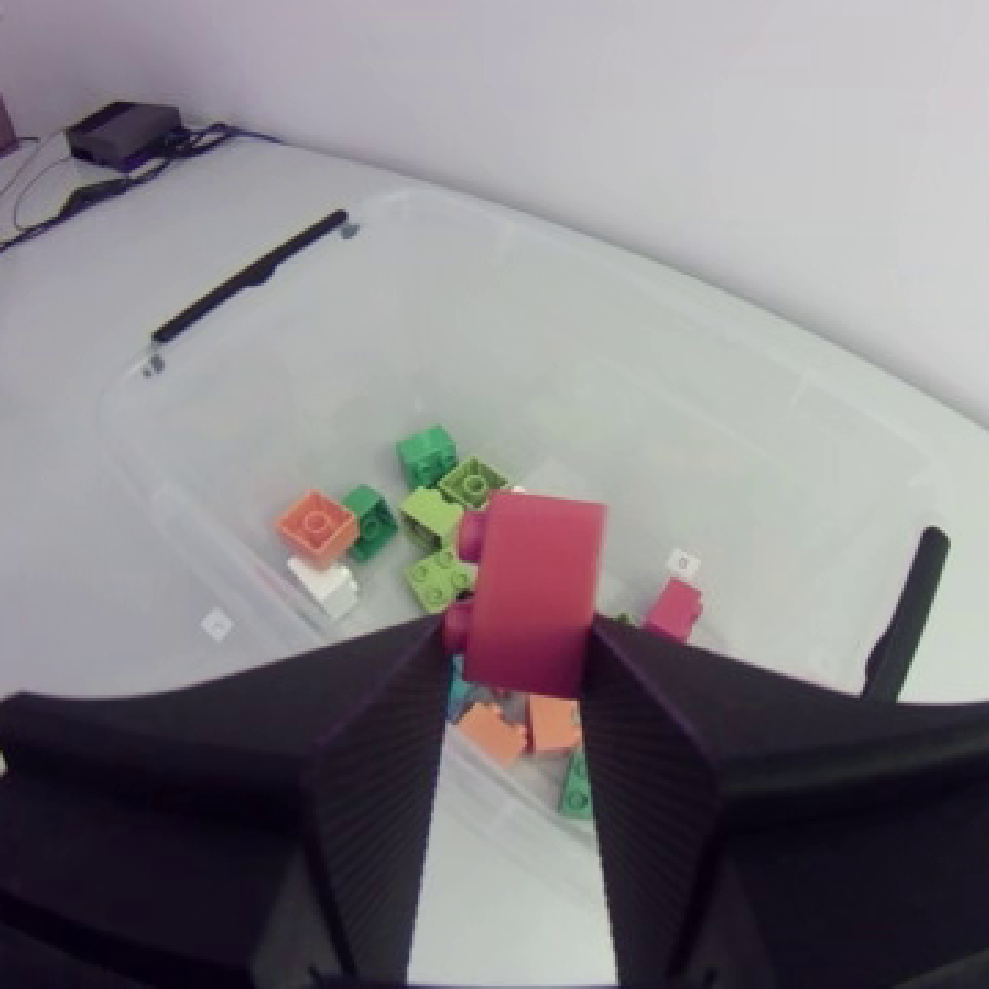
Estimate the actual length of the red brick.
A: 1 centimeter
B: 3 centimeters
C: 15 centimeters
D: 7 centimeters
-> B
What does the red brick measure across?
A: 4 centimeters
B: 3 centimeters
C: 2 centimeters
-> C
